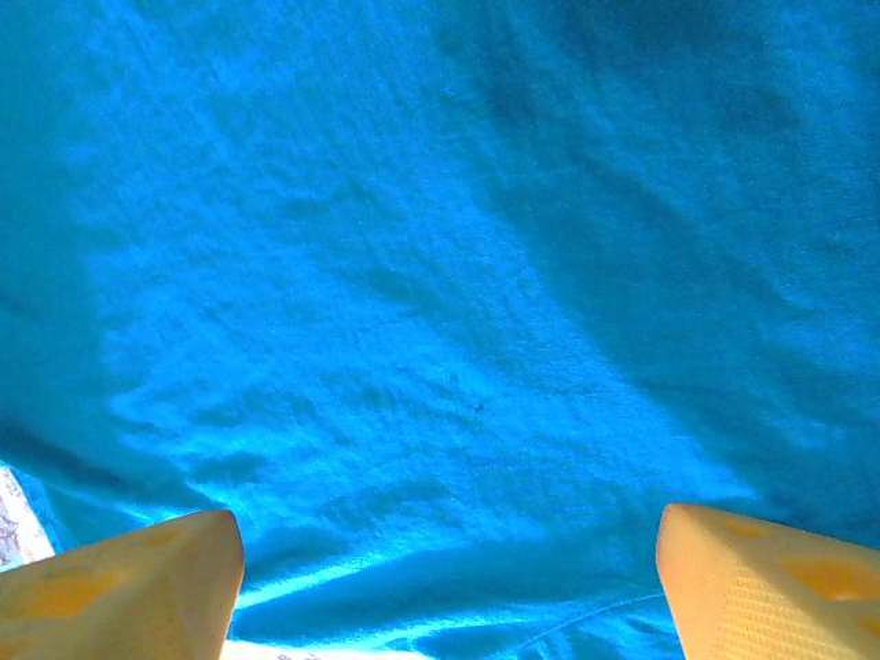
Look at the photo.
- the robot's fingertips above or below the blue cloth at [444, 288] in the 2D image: below
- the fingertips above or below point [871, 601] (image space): above
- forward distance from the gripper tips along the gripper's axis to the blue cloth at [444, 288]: 10 cm
